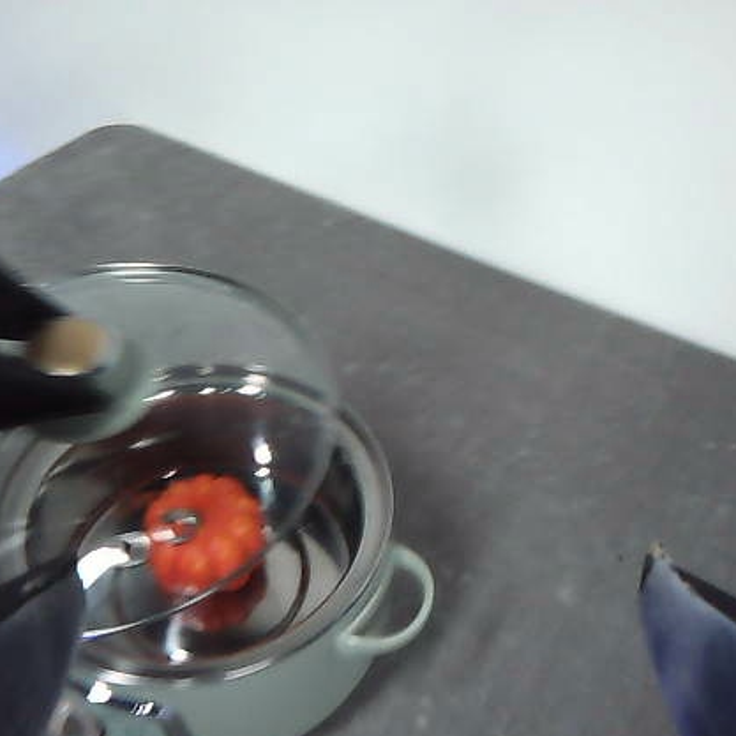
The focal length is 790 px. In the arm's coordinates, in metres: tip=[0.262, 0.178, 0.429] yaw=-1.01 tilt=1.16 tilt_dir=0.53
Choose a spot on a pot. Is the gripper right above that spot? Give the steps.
Pot: at (290, 698)
Where the gripper would land: below the image
Gap right in the image ≈ -0.012 m
Gap up in the image ≈ 0.131 m
Image right, in the arm's axes = (cos(yaw), sin(yaw)) = (cos(-1.01), sin(-1.01)) = (0.532, -0.847)
Image up, in the arm's axes = (-sin(yaw), cos(yaw)) = (0.847, 0.532)
Move = gap right × image right + gap up × image up = -0.012 × (0.532, -0.847) + 0.131 × (0.847, 0.532) = (0.105, 0.080) m
Goal = tip + move = (0.262, 0.178) + (0.105, 0.080) = (0.367, 0.258) m
Length of the move = √(0.105² + 0.080²) = 0.132 m
Lined up (within 0.02 m)? 0.132 ≥ 0.02, so no
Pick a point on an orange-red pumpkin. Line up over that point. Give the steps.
Orange-red pumpkin: at (207, 535)
Where the gripper would land: below the image
Gap right in the image ≈ -0.073 m
Gap up in the image ≈ 0.229 m
Image right, in the arm's axes = (cos(yaw), sin(yaw)) = (cos(-1.01), sin(-1.01)) = (0.532, -0.847)
Image up, in the arm's axes = (-sin(yaw), cos(yaw)) = (0.847, 0.532)
Move = gap right × image right + gap up × image up = -0.073 × (0.532, -0.847) + 0.229 × (0.847, 0.532) = (0.155, 0.184) m
Goal = tip + move = (0.262, 0.178) + (0.155, 0.184) = (0.417, 0.362) m
Length of the move = √(0.155² + 0.184²) = 0.241 m
Lined up already (within 0.02 m)? 0.241 ≥ 0.02, so no
